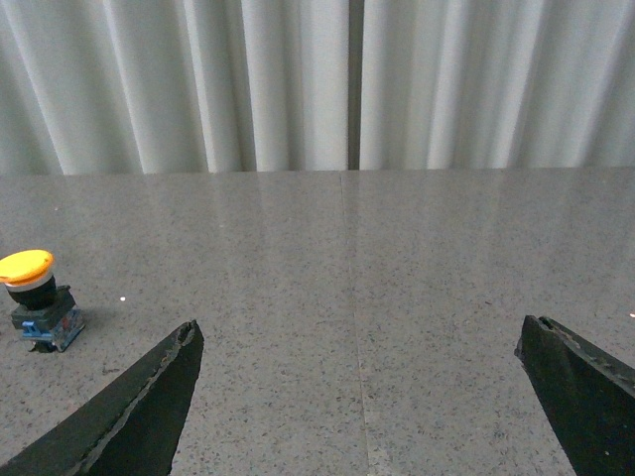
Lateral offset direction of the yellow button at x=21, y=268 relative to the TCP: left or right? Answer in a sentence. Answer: To line up with the yellow button at x=21, y=268, the gripper must shift left.
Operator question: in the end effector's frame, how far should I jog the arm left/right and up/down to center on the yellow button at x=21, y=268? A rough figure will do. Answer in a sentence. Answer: To center the yellow button at x=21, y=268 on the tool axis, the gripper moves 9 in left and 4 in down.
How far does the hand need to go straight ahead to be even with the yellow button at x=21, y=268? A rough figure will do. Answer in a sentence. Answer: Moving straight along its axis, the tool tip reaches the level of the yellow button at x=21, y=268 after 6 in.
